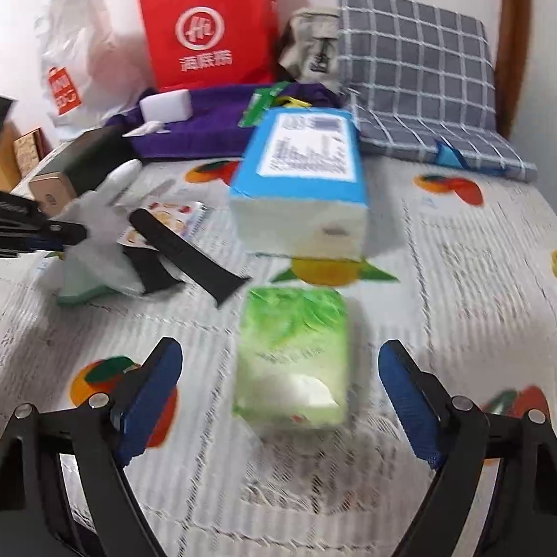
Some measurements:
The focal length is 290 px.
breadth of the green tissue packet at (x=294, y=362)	53mm
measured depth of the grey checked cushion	332mm
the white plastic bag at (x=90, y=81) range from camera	361mm
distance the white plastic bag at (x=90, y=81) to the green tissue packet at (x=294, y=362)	563mm
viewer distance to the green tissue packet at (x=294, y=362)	131mm
